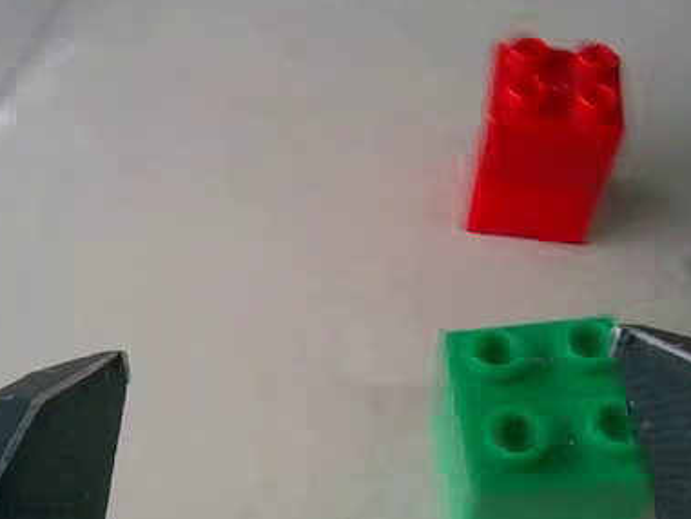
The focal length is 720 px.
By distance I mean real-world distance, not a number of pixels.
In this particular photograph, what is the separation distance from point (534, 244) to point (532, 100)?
35 mm

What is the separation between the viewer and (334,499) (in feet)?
0.442

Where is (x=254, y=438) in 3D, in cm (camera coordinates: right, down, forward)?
(-1.9, 3.7, 14.3)

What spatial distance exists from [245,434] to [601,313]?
0.084 m

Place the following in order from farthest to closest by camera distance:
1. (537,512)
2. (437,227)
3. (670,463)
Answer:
(437,227), (537,512), (670,463)

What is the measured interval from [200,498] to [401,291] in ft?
0.214

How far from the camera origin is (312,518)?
0.132 meters

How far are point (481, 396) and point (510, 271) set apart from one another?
0.188 feet

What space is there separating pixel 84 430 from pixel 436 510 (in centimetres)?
7.6

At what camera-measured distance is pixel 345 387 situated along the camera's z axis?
0.151m

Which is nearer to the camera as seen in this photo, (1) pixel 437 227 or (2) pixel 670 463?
(2) pixel 670 463

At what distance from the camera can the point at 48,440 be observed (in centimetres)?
7.1

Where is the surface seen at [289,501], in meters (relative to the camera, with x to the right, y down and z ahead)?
(-0.011, 0.047, 0.134)

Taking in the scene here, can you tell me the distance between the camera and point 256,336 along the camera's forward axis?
160 mm

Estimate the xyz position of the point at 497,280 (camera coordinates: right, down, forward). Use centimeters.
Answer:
(3.5, 0.5, 16.9)

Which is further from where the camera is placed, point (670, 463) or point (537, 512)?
point (537, 512)

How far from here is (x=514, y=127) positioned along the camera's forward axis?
0.161 metres

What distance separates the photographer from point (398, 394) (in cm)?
15.0

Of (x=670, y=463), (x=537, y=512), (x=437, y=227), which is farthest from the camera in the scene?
(x=437, y=227)

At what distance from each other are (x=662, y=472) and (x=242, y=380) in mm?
87

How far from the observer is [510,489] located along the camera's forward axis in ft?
0.357

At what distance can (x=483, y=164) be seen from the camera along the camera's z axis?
0.170 metres
